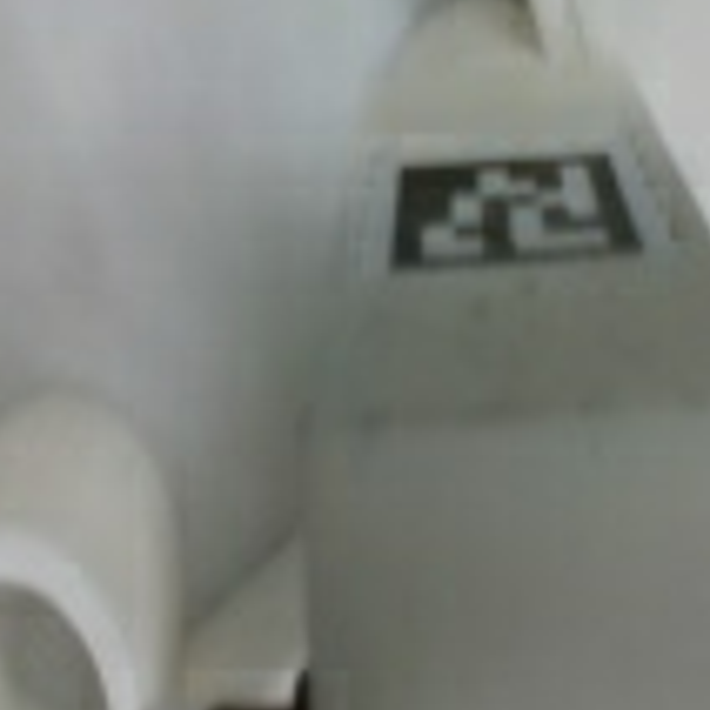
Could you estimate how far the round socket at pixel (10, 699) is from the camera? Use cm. 16.3 centimetres.
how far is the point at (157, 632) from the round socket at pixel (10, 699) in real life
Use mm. 29 millimetres.
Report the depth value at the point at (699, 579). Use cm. 6.0 centimetres.
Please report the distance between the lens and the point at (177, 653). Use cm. 15.8 centimetres.
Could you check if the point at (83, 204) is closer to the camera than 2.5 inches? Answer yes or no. No.
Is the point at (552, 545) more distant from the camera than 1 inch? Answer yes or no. Yes.
